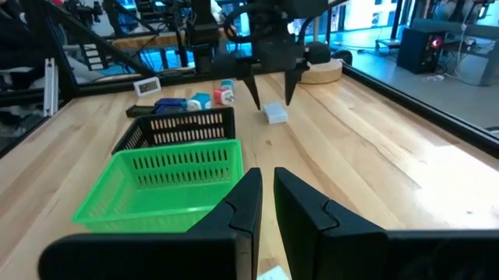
If the photo were rotated 360 degrees, which side would the green basket located at (161, 186) end up on, left or right?
left

After a pan to centre the green basket located at (161, 186) that stops halfway, on which side of centre does the green basket located at (161, 186) remain, right or left?
left

With the camera's rightward direction counted as positive, is the sideways correction the gripper needs to line up with the white block located at (276, 113) negative or positive?
positive

